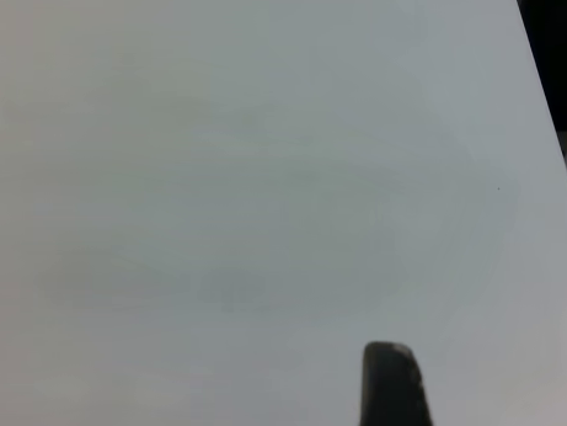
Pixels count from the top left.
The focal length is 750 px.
Q1. How far does the spot at (x=23, y=308) lie from the point of view of this shot (inches)? No need to be exact.
A1. ~19 inches

Q2. Along the viewing direction, how far away is the spot at (x=534, y=318) (inches)? No need to be exact.
A2. ~20 inches

Q3. Estimate the camera's range to the spot at (x=476, y=161). I need it in inches. No need to be exact.
A3. ~22 inches

Q4. Looking at this photo, what's the depth of the spot at (x=298, y=330) (inches)? No need to be exact.
A4. ~19 inches

Q5. How much distance lies between the spot at (x=476, y=161) and the spot at (x=169, y=259), point to point (inches)? No need to be exact.
A5. ~9 inches

Q6. The spot at (x=453, y=51) nearer to the lens than the spot at (x=169, y=259)? Return a boolean.
A6. false

Q7. Could you estimate how far the spot at (x=557, y=237) is from the camera (inches)? No need to be exact.
A7. ~21 inches

